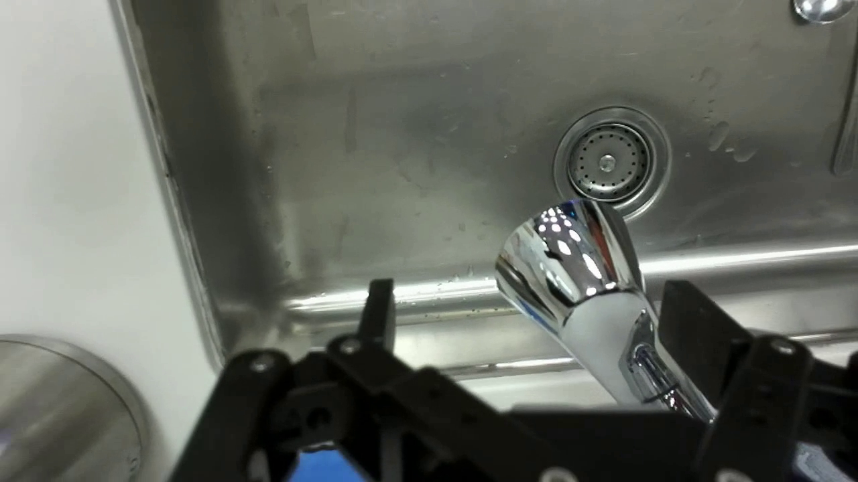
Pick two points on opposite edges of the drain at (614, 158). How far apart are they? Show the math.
Real span ≈ 11.3 cm
Opposite edges: (561, 141), (666, 175)
Span in the image = √((666 − 561)² + (175 − 141)²) = 110 px
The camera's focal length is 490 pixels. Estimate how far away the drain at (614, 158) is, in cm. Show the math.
Depth = focal length × real span ÷ span in the image = 490 × 11.3 ÷ 110 = 50.3 cm
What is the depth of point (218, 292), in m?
0.404
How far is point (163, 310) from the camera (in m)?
0.375
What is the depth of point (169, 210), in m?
0.356
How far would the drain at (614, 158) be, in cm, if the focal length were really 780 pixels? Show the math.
Depth = focal length × real span ÷ span in the image = 780 × 11.3 ÷ 110 = 80.1 cm
